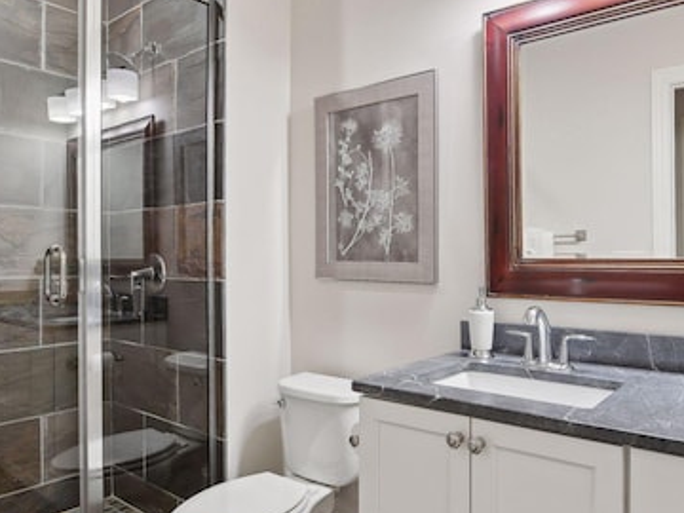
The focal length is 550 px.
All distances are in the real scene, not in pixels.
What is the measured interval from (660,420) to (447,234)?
3.16 ft

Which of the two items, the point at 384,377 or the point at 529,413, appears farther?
the point at 384,377

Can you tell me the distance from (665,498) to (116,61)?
82.1 inches

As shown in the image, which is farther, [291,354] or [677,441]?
[291,354]

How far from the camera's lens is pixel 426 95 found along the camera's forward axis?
183 cm

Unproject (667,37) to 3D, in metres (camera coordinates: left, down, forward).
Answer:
(-0.86, -0.58, 1.35)

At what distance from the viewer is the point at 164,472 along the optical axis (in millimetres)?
2166

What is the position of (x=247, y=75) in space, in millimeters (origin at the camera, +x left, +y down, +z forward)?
(346, -697, 2196)

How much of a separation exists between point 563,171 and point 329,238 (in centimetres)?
93

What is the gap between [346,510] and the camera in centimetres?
205

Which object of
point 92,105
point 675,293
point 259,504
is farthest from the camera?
point 92,105

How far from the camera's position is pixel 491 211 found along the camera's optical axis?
1649mm

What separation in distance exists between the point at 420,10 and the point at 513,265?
0.94 m

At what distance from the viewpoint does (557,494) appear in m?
0.97

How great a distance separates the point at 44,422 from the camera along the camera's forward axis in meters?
2.16

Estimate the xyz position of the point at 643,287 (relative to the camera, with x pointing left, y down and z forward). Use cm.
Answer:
(-81, 8, 136)

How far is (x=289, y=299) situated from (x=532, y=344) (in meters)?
1.10

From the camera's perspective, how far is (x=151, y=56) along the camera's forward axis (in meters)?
2.15

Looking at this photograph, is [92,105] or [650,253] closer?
[650,253]

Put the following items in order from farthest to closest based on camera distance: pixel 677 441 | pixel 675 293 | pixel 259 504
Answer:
pixel 259 504 → pixel 675 293 → pixel 677 441

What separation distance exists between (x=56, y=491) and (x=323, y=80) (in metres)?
1.84

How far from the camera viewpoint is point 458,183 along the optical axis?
175 cm

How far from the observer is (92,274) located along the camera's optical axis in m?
1.93
